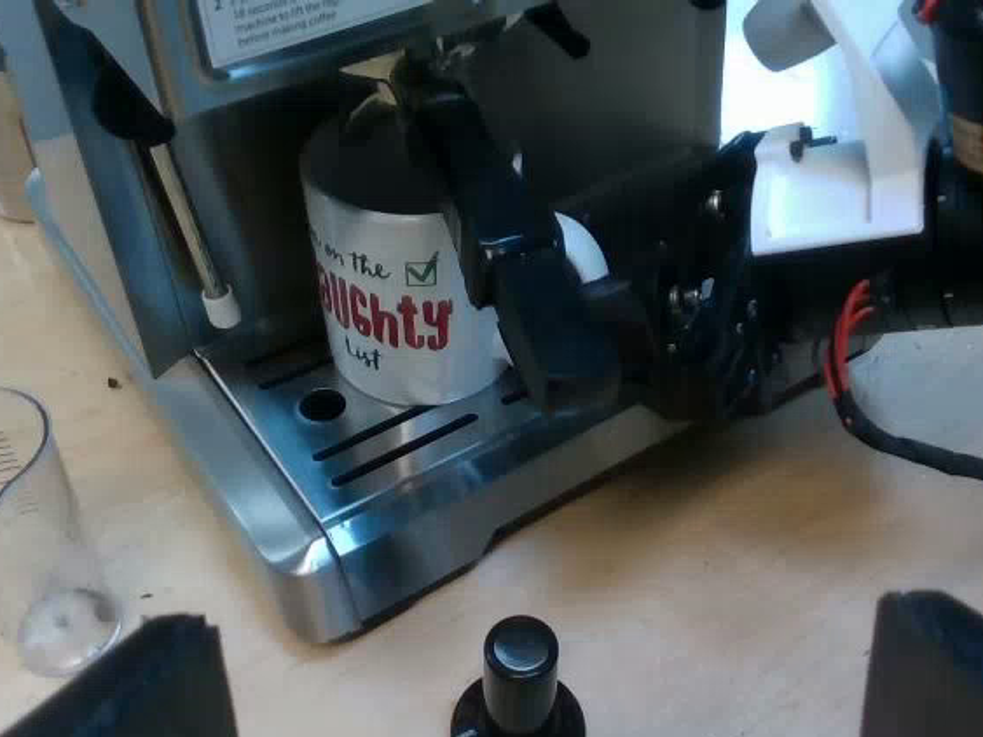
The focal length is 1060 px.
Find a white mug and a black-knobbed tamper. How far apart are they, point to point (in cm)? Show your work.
White mug: at (384, 297), depth ≈ 38.6 cm
Black-knobbed tamper: at (517, 708), depth ≈ 35.5 cm
Difference across the image ≈ 15.0 cm
Depth difference = 38.6 − 35.5 = 3.1 cm
Distance = √(difference across the image² + depth difference²) = √(15.0² + 3.1²) = 15.3 cm
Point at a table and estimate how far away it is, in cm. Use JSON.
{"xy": [734, 577], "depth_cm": 44.6}
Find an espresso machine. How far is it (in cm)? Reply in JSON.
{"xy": [105, 210], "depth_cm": 39.3}
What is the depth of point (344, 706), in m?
0.403
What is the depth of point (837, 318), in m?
0.339
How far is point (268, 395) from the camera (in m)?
0.434
